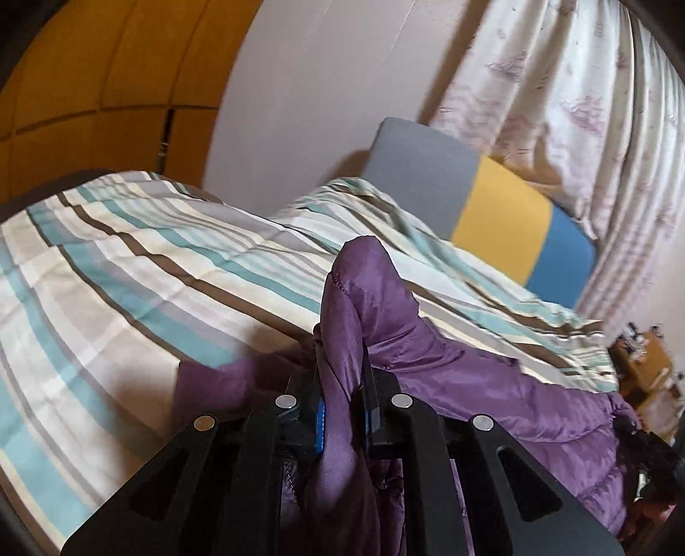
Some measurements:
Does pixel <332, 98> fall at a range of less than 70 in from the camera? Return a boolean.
true
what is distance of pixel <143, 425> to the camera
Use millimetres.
about 125 mm
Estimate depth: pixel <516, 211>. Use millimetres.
about 792 mm
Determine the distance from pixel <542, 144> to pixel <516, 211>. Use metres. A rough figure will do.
about 0.34 m
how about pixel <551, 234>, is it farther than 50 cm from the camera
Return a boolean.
true
